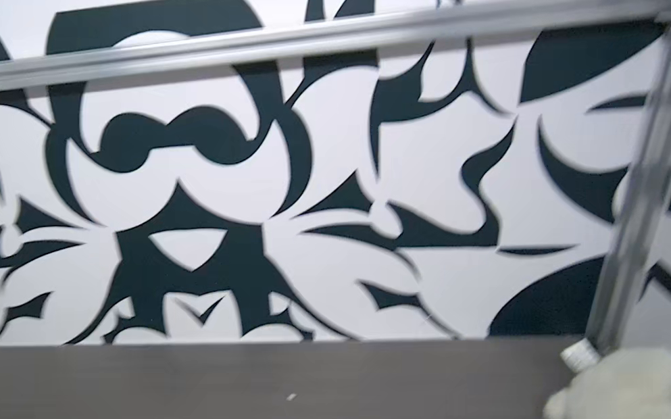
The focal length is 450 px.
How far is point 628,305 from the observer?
654mm

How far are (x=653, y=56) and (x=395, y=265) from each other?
1.227 ft

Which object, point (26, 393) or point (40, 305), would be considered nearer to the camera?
point (26, 393)

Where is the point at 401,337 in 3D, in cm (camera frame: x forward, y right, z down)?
(72.4, 9.9, 19.0)

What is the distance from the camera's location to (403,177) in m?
0.621

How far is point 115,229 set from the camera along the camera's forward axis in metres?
0.640

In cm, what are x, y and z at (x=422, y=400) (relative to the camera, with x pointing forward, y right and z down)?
(58.1, 10.7, 22.7)

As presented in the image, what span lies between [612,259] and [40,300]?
856 mm

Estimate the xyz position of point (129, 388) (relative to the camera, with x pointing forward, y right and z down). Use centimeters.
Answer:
(62.6, -30.7, 24.7)

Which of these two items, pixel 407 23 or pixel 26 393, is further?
pixel 26 393

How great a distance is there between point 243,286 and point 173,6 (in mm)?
369

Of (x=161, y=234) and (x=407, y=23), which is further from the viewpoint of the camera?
(x=161, y=234)

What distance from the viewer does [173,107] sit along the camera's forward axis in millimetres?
573

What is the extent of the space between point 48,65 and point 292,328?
47.8 centimetres

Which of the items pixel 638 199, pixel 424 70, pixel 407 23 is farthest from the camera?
pixel 638 199

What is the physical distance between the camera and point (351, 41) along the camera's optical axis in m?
0.523

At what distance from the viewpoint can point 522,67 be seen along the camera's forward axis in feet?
1.875

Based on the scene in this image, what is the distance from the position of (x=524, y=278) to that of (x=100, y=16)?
2.125ft

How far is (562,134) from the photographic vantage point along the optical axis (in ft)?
1.999

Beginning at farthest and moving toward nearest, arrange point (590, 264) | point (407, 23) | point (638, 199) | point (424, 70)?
point (590, 264)
point (638, 199)
point (424, 70)
point (407, 23)

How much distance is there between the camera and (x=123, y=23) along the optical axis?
0.526m

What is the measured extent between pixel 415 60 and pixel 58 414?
0.647 m

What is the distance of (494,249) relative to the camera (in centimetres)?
66.7
